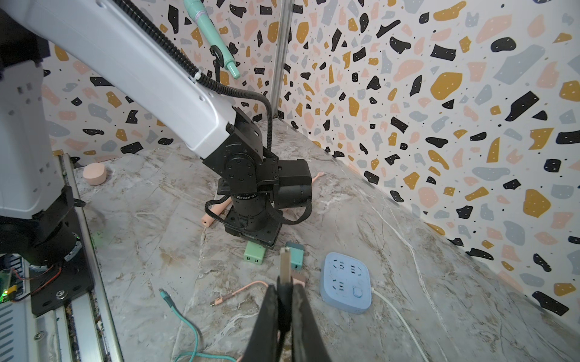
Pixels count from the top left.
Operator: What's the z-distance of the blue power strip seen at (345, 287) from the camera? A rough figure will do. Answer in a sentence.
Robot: The blue power strip seen at (345, 287) lies at roughly 398 millimeters from the camera.
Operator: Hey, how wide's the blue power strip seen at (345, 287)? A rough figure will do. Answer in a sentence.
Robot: The blue power strip seen at (345, 287) is roughly 105 millimeters across.
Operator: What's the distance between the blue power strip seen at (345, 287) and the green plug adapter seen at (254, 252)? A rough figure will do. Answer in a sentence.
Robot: The Euclidean distance from the blue power strip seen at (345, 287) to the green plug adapter seen at (254, 252) measures 192 millimeters.
